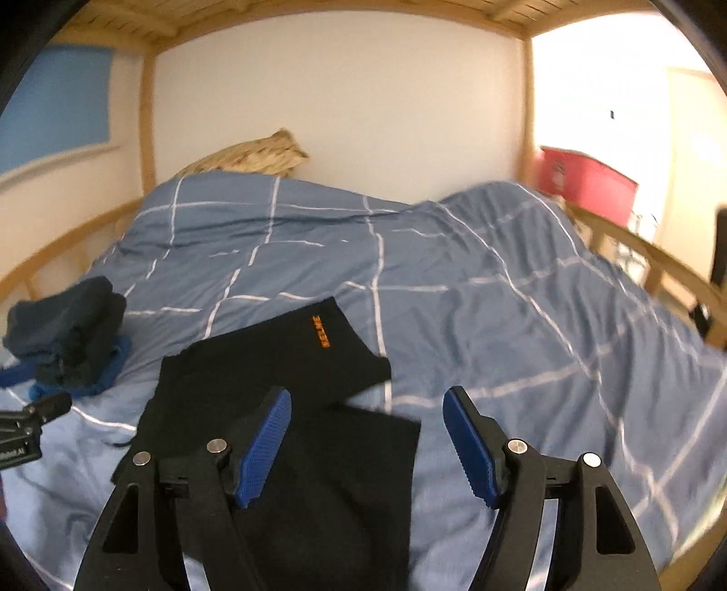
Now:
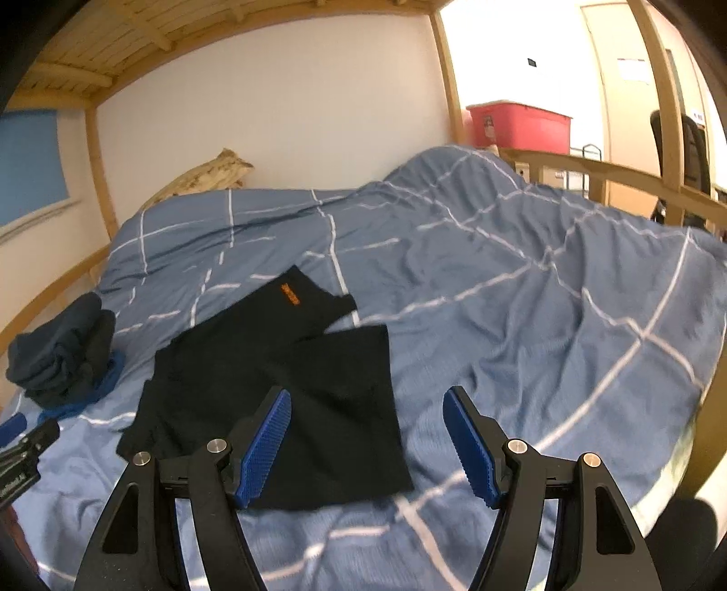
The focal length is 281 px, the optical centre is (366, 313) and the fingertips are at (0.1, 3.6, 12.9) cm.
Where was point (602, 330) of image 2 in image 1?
[621, 476]
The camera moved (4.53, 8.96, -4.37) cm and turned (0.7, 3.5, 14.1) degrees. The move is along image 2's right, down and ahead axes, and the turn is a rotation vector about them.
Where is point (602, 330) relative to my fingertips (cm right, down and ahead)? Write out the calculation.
Same point in image 1: (621, 476)
Lens distortion: too large to triangulate
Estimated depth ≈ 22.2 cm
Right of the camera ≈ 25.3 cm
Down from the camera ≈ 1.8 cm
Offset = (right, down, depth) - fingertips = (25.3, 1.8, 22.2) - (0.1, 3.6, 12.9) = (25.2, -1.8, 9.3) cm
Between the fingers? no
